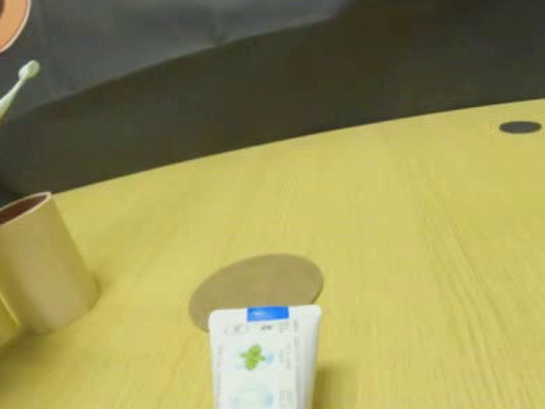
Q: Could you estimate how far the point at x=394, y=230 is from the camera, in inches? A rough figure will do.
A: 13
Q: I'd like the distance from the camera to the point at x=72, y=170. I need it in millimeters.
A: 762
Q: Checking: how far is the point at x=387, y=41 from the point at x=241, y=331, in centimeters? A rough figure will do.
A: 57
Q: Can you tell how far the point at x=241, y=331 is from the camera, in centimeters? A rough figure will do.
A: 14
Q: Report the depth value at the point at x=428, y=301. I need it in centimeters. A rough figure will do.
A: 23
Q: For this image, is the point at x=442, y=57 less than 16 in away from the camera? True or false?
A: False
